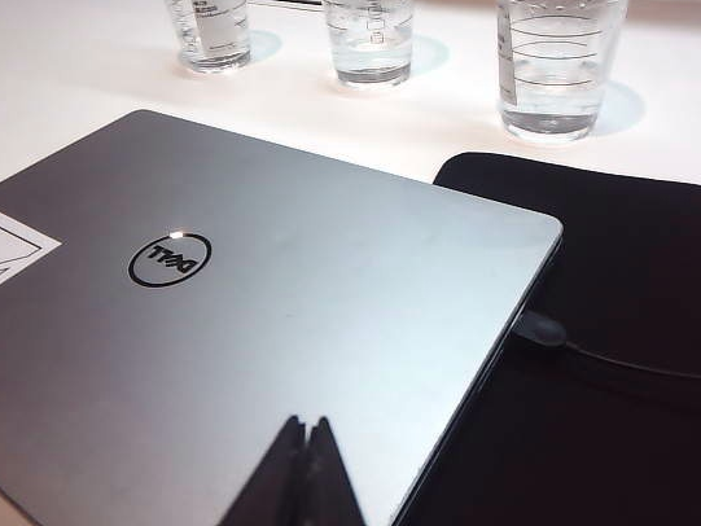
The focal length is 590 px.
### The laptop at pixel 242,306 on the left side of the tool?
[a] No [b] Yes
[b] Yes

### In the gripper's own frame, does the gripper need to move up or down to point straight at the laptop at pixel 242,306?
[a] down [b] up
[a] down

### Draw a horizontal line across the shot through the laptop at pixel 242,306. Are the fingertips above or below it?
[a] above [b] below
[b] below

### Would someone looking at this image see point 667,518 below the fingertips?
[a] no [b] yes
[b] yes

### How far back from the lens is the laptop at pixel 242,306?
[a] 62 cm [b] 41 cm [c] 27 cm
[c] 27 cm

